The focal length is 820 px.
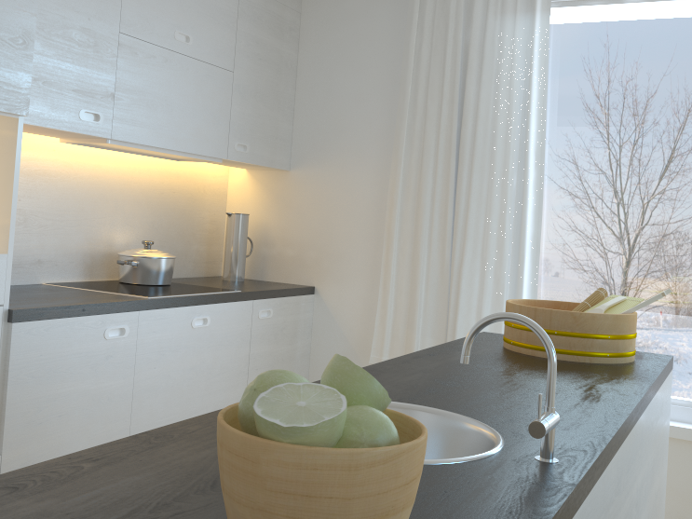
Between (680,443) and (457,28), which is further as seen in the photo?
(457,28)

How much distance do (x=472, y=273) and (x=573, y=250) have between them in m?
0.47

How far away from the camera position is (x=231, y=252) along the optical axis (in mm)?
4282

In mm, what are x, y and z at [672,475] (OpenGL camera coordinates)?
(1369, -901, -3599)

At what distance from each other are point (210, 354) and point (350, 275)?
996 mm

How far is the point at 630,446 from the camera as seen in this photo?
5.62ft

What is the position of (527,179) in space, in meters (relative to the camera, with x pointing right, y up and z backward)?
(0.82, 0.37, -3.76)

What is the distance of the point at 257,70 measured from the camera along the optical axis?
13.2 feet

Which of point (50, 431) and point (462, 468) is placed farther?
point (50, 431)

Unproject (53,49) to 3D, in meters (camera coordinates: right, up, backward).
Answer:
(-1.03, 0.74, -2.82)

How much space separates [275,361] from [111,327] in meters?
1.21

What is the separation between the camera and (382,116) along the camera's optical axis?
13.6 feet

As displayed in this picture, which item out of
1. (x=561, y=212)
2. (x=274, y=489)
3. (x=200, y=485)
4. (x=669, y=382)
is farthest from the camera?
(x=561, y=212)

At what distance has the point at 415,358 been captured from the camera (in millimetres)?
2179

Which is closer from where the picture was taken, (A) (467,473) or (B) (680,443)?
(A) (467,473)

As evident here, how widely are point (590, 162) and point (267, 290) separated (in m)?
1.60

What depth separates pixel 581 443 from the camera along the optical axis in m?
1.41

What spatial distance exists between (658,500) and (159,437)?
171 centimetres

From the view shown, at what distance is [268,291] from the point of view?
3904 millimetres

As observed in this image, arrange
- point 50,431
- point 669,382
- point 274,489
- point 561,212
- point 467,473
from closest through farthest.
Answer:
1. point 274,489
2. point 467,473
3. point 669,382
4. point 50,431
5. point 561,212

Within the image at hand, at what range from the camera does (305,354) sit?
4.29 meters

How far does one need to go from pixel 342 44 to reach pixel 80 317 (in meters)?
2.15

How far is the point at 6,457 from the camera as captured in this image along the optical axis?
2.56 meters
